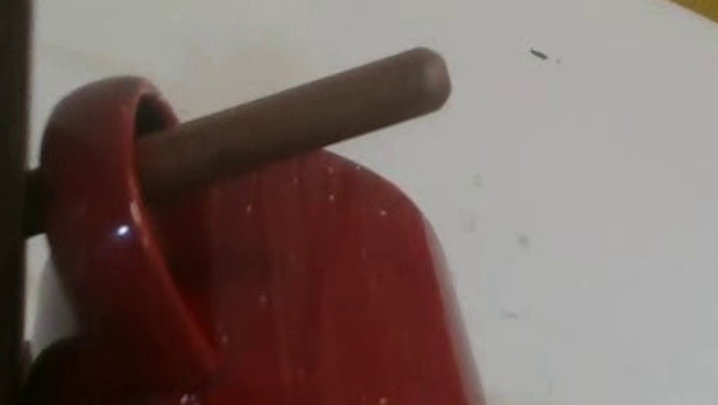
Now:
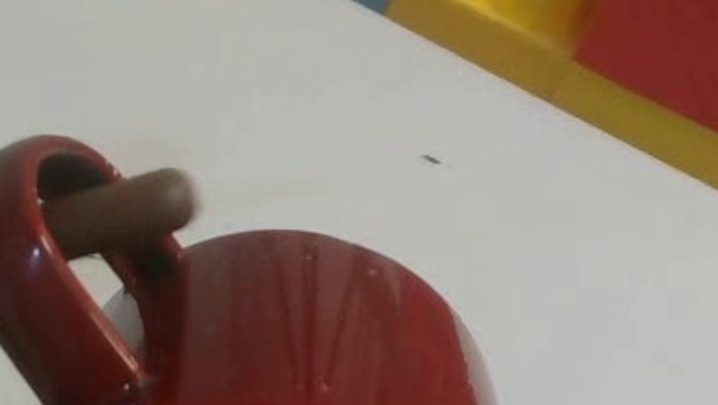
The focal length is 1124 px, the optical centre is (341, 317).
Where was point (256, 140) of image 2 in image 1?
[362, 39]
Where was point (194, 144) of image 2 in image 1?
[301, 44]
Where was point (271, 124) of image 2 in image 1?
[375, 21]
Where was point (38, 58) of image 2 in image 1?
out of view
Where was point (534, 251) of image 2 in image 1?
[650, 146]
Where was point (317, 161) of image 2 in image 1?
hidden
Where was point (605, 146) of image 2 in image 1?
[713, 35]
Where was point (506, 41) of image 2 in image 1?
out of view
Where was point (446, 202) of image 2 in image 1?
[558, 98]
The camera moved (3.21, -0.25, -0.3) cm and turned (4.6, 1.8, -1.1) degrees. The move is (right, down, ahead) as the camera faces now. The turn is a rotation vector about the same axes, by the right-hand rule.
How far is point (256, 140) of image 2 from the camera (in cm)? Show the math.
Same point in image 1: (362, 39)
Lens distortion: small
With the camera's turn undone = (362, 39) rotated by (-4.6, -1.8, 1.1) degrees = (331, 133)
Parallax in x = 331 − 256 = 75 px
Pixels from centre = 331 − 341 = -10 px
Depth = (focal length × move right − pixels from centre × move ahead) / parallax = (1124 × 3.21 − (-10) × (-0.3)) / 75 = (3608.04 − 3) / 75 = 3605.04 / 75 = 48.1 cm
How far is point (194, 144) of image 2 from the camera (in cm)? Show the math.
Same point in image 1: (301, 44)
Lens distortion: small
With the camera's turn undone = (301, 44) rotated by (-4.6, -1.8, 1.1) degrees = (271, 137)
Parallax in x = 271 − 194 = 77 px
Pixels from centre = 271 − 341 = -70 px
Depth = (focal length × move right − pixels from centre × move ahead) / parallax = (1124 × 3.21 − (-70) × (-0.3)) / 77 = (3608.04 − 21) / 77 = 3587.04 / 77 = 46.6 cm
